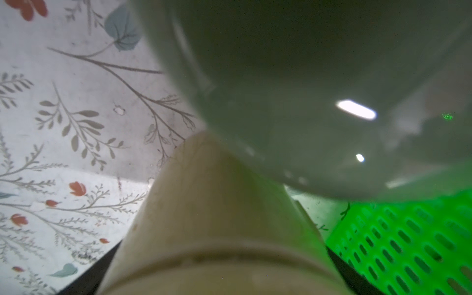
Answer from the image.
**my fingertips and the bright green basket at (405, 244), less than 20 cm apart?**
Yep

